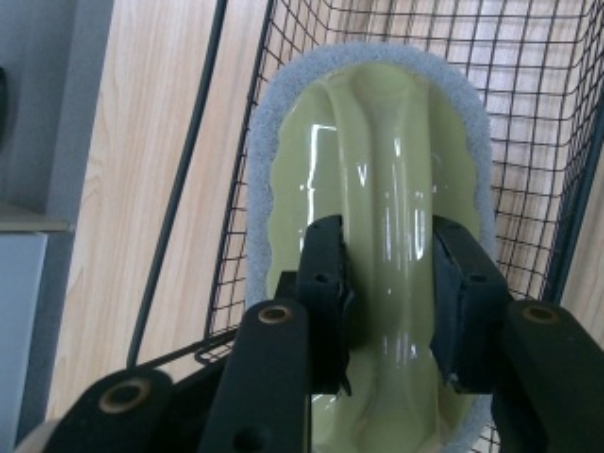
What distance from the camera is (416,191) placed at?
8.9 cm

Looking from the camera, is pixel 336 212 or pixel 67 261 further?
pixel 67 261

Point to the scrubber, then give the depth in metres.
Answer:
(384, 142), 0.091 metres

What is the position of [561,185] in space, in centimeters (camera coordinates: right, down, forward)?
(13.3, -2.1, 19.7)

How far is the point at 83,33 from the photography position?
4.340 ft

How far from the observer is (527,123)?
0.205m

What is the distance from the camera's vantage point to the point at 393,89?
0.093 m

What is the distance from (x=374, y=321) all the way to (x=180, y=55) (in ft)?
0.998

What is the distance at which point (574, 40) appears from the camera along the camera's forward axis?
19.4cm

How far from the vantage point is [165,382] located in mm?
64

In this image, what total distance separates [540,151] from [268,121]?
155 millimetres

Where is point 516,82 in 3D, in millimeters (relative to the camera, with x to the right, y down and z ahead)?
(114, -77, 208)

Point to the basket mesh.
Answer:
(544,85)

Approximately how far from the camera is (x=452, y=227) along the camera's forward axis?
92 millimetres

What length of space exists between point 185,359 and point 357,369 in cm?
26.4

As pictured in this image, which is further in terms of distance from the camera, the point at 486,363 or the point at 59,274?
the point at 59,274

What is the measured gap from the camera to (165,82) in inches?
13.16

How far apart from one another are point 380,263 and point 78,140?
1.458 meters

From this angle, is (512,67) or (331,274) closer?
(331,274)
